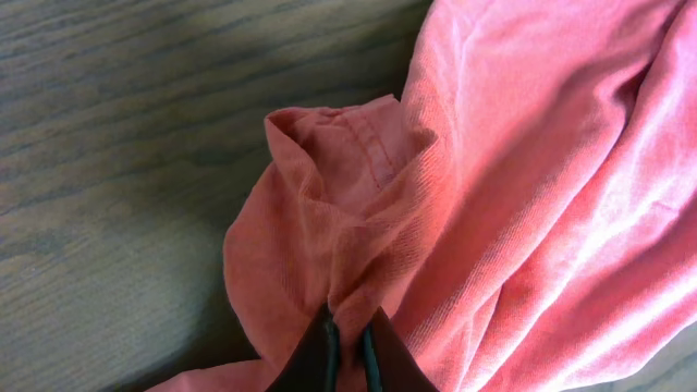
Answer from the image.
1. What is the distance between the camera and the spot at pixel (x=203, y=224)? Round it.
0.17 m
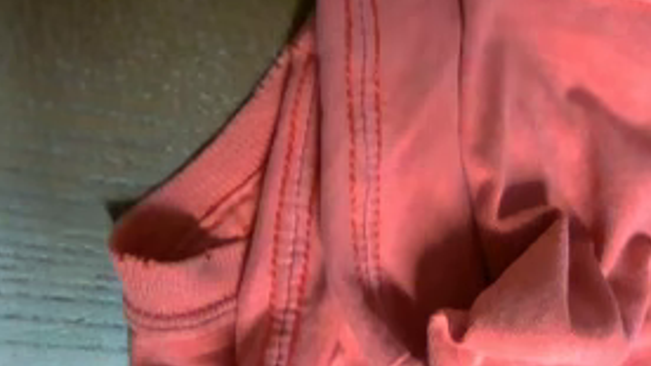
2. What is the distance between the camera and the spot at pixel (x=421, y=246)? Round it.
0.18 m
